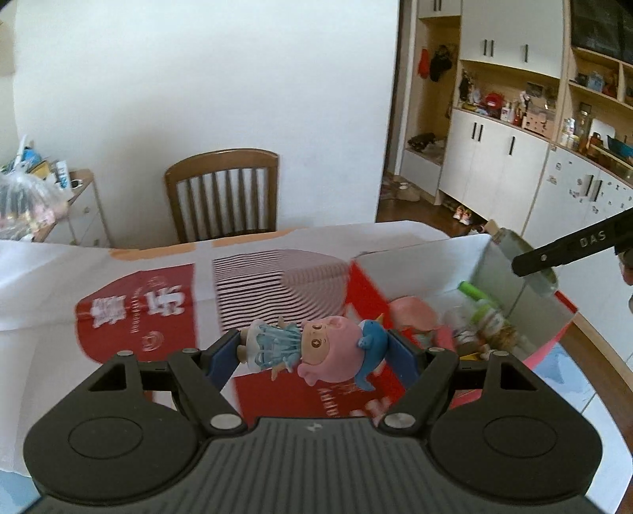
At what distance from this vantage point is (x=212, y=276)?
18.66 inches

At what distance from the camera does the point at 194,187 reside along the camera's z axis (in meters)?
1.067

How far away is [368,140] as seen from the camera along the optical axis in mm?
1239

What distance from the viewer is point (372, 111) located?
115.9 centimetres

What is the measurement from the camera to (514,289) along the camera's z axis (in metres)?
0.402

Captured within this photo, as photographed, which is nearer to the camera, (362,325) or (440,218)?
(362,325)

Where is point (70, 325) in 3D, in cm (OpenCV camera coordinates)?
(-39.0, 10.0, 35.0)

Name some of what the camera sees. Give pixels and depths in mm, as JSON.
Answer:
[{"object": "green marker", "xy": [473, 291], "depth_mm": 458}, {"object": "red-and-white cloth", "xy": [135, 312], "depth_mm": 391}, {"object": "doll figurine", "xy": [313, 350], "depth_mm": 127}, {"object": "box", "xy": [415, 257], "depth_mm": 401}]

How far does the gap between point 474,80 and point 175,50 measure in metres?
2.375

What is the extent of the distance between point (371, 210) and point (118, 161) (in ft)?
3.913

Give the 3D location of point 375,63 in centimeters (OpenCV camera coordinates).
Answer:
(26.3, -84.7, 102.7)

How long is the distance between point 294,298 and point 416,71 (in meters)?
2.980

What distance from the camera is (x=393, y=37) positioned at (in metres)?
0.967

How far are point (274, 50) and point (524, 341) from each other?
115.5 centimetres

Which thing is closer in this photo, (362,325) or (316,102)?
(362,325)

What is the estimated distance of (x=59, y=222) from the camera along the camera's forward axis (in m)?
0.615

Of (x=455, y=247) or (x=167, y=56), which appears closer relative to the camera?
(x=455, y=247)

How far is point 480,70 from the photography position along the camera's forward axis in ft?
6.111
